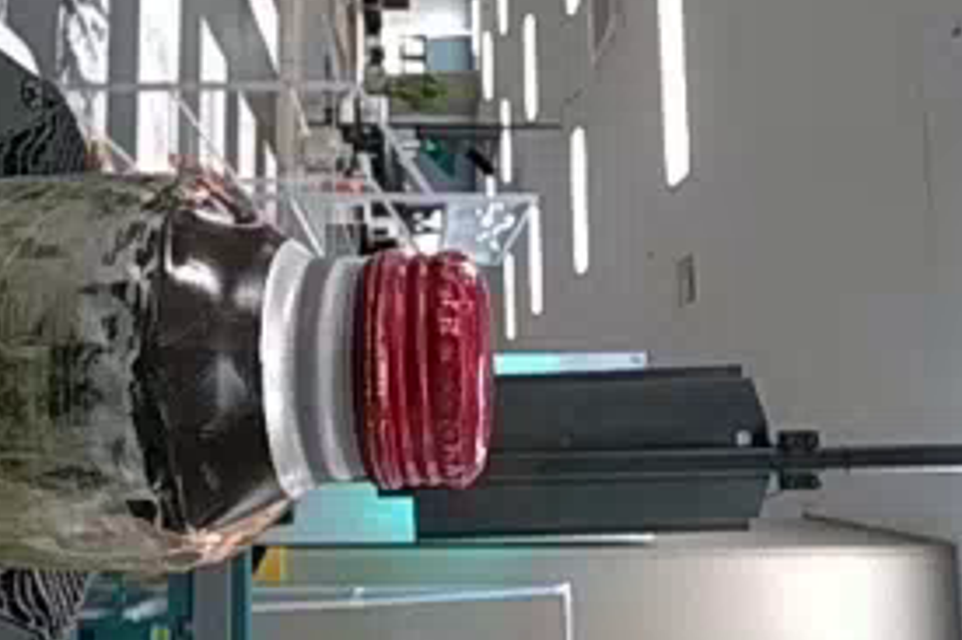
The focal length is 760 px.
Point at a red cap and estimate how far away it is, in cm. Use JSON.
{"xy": [425, 389], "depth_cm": 12.5}
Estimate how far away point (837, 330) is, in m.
2.805
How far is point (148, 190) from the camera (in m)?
0.128
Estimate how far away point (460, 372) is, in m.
0.126
